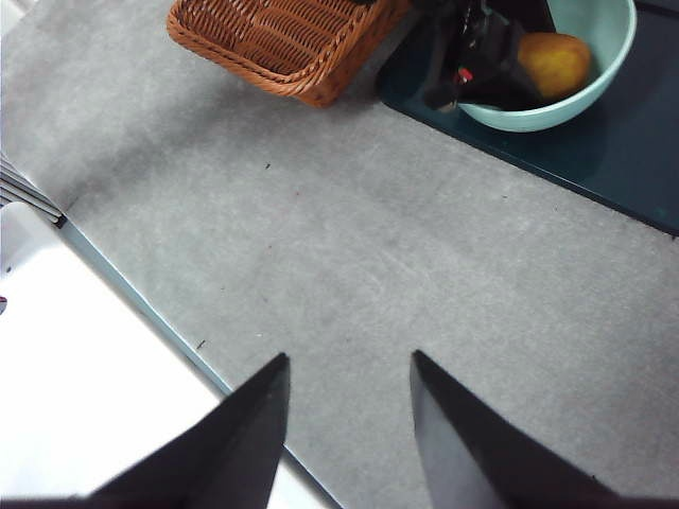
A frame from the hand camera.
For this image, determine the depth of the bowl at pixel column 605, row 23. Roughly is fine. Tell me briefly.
The bowl is at a depth of 315mm.
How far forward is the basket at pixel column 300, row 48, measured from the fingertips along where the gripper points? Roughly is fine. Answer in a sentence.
Only counting the approach direction, the basket is forward of the fingertip plane by 371mm.
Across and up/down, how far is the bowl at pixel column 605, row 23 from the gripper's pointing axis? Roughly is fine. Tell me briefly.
It's 169mm to the right and 99mm up.
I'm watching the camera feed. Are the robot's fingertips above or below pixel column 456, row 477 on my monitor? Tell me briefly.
The robot's fingertips appear above pixel column 456, row 477 in the image.
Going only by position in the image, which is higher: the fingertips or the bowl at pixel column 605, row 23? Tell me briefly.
The bowl at pixel column 605, row 23 is higher in the image.
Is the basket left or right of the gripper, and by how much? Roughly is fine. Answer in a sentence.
Taken left-right from the claw, the basket is located 43mm to the left.
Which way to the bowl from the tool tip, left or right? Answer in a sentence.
With respect to the fingers, the bowl is located on the right.
